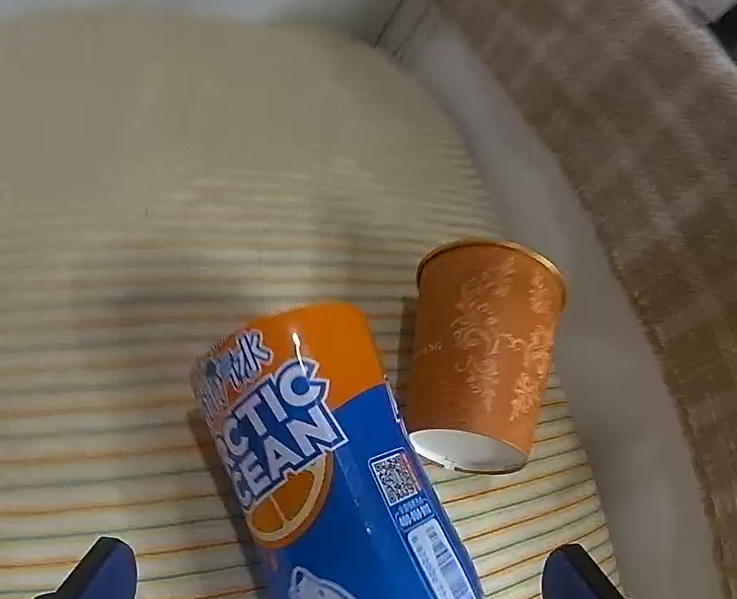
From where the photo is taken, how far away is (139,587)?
0.423 ft

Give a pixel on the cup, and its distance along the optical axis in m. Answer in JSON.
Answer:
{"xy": [484, 355], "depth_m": 0.180}

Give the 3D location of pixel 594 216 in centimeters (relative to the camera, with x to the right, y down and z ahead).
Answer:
(13.5, -5.4, 27.9)

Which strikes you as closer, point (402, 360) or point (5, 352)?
point (5, 352)

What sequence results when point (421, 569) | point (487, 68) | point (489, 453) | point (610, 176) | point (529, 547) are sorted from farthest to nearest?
point (487, 68)
point (610, 176)
point (529, 547)
point (489, 453)
point (421, 569)

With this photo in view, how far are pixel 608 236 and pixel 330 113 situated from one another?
17.5 cm

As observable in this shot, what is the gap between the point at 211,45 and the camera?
0.267 meters

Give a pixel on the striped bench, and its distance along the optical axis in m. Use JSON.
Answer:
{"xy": [5, 335], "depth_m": 0.146}

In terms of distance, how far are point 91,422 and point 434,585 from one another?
0.122m

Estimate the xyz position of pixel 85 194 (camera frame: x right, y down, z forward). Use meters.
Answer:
(-0.118, -0.049, 0.186)

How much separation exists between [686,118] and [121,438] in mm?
300

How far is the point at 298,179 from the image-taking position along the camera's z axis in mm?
240

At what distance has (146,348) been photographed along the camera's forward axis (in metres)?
0.169

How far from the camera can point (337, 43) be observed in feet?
1.055

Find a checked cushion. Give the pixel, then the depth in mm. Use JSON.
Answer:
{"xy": [699, 236], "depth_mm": 220}

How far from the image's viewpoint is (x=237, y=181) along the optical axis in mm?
223

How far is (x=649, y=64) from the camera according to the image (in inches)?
9.01

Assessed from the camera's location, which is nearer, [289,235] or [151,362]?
[151,362]

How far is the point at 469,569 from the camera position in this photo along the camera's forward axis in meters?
0.113

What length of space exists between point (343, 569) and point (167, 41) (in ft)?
0.945
